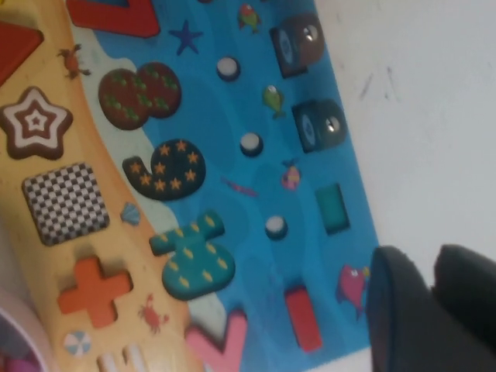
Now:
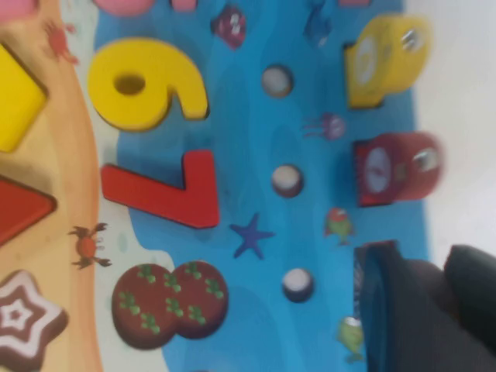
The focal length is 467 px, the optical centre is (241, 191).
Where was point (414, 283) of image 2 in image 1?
on the gripper
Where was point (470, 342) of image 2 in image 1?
on the gripper
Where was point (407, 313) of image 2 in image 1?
on the gripper
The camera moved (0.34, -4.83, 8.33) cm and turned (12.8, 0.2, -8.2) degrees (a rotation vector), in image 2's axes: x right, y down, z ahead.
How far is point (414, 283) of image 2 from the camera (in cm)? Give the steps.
Same point in image 1: it moves with the camera, so can't triangulate
Estimated depth ≈ 9.2 cm
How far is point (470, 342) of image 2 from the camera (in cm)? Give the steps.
Same point in image 1: it moves with the camera, so can't triangulate
Estimated depth ≈ 7.2 cm
